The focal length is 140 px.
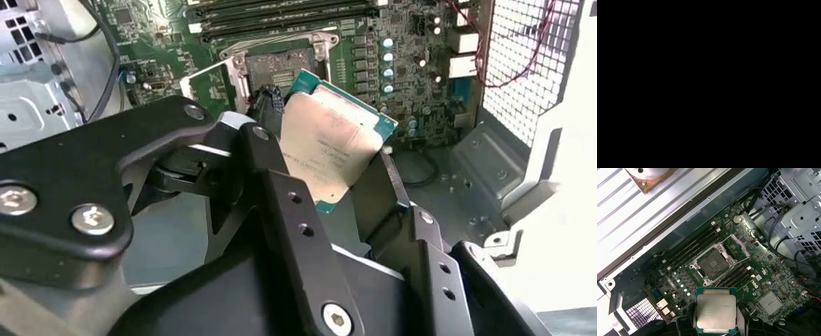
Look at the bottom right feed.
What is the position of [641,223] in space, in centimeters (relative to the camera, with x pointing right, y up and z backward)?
(-18.1, 8.2, -37.1)

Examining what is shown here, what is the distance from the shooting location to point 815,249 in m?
0.313

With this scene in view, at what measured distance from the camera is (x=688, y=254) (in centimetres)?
34.4

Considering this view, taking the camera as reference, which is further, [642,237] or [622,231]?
[622,231]

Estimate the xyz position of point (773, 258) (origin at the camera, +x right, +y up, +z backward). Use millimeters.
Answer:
(162, -11, -342)

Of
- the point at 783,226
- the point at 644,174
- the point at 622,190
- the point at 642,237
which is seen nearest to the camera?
the point at 642,237

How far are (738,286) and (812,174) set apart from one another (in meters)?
0.273

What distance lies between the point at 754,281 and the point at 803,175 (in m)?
0.241

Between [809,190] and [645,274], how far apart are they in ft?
1.308

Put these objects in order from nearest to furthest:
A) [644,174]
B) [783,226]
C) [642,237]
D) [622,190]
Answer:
[642,237]
[783,226]
[644,174]
[622,190]

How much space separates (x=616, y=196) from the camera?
1.218 ft

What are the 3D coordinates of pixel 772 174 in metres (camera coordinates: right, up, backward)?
(0.132, 0.164, -0.284)

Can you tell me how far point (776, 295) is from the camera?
34.1 cm

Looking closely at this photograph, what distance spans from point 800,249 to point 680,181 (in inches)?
14.24

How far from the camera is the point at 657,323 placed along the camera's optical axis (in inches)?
4.01

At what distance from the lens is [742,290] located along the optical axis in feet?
1.127

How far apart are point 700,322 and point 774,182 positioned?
11.84 inches

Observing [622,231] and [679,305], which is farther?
[622,231]

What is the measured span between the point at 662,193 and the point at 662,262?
0.187 m

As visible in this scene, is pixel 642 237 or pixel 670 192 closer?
pixel 642 237

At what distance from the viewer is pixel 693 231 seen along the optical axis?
0.339m

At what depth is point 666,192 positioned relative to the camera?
0.370m

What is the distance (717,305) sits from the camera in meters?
0.150
